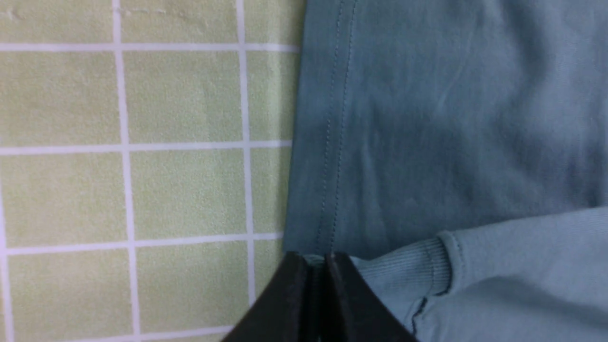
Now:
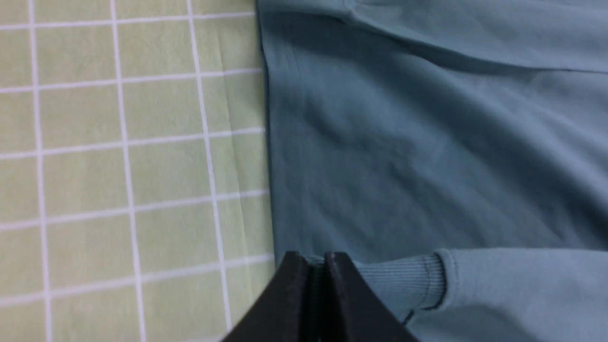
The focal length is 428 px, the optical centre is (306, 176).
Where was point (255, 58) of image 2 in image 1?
out of view
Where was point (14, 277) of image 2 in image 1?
out of view
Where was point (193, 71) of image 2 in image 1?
out of view
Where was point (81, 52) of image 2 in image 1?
out of view
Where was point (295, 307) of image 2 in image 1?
on the gripper
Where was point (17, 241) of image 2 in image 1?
out of view
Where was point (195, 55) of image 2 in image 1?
out of view
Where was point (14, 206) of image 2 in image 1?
out of view
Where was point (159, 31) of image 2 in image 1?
out of view
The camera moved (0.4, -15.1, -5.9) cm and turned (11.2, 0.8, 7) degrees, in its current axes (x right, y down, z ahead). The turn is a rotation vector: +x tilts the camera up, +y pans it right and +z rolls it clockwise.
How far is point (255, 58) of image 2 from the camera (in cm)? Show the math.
Match in image 1: out of view, so can't triangulate
Estimated depth ~ 28.3 cm
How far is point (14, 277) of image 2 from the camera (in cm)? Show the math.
Match in image 1: out of view, so can't triangulate
Estimated depth ~ 23.4 cm
